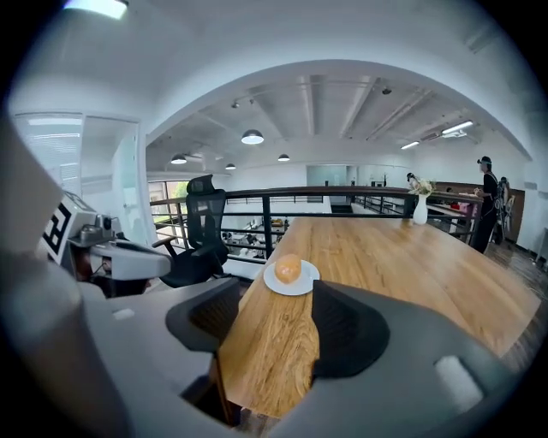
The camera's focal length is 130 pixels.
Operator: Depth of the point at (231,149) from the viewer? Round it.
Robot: About 574 cm
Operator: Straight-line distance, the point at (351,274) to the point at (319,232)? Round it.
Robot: About 34 cm
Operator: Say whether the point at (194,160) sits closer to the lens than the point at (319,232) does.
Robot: No
